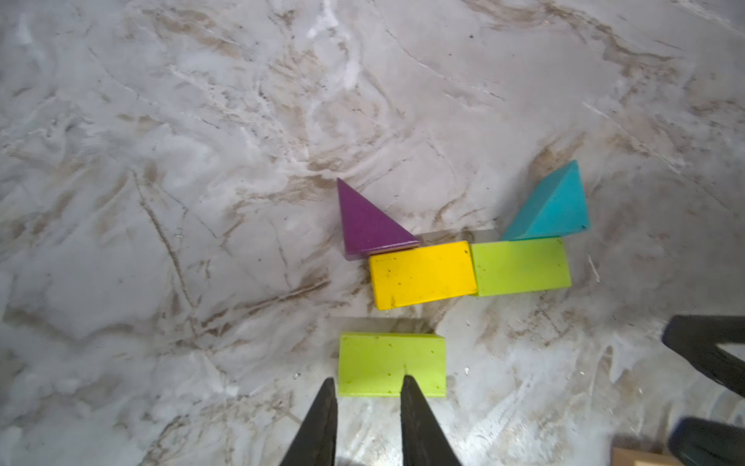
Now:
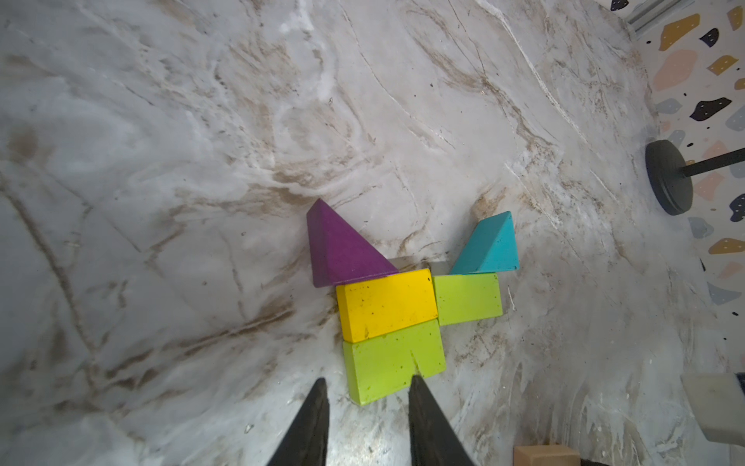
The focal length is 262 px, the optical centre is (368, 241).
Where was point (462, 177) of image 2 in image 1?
[515, 131]
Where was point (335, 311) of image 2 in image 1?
[368, 282]
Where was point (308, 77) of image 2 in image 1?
[335, 70]
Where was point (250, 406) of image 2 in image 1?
[297, 358]
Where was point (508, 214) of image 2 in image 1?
[573, 165]
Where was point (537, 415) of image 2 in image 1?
[640, 413]
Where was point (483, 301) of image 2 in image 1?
[541, 270]
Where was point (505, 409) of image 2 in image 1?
[584, 399]
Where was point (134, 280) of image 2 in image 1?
[214, 258]
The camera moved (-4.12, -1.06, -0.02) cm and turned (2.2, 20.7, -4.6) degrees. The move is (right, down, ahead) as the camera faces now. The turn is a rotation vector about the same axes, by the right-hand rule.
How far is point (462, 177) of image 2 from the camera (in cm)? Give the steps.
Match in image 1: (515, 131)
Lens distortion: small
Without the rotation = (515, 131) rotated by (-2.2, -20.7, 4.6) degrees = (413, 162)
Parallax in x = 413 - 462 = -49 px
Pixels from centre = 413 - 368 = 45 px
Depth = (focal length * move right - pixels from centre * move ahead) / parallax = (262 * (-4.12) - 45 * (-0.02)) / (-49) = (-1079.44 - (-0.9)) / (-49) = -1078.54 / (-49) = 22.0 cm
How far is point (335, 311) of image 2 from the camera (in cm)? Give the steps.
Match in image 1: (368, 282)
Lens distortion: small
Without the rotation = (368, 282) rotated by (-2.2, -20.7, 4.6) degrees = (265, 292)
Parallax in x = 265 - 335 = -70 px
Pixels from centre = 265 - 368 = -103 px
Depth = (focal length * move right - pixels from centre * move ahead) / parallax = (262 * (-4.12) - (-103) * (-0.02)) / (-70) = (-1079.44 - 2.06) / (-70) = -1081.5 / (-70) = 15.4 cm
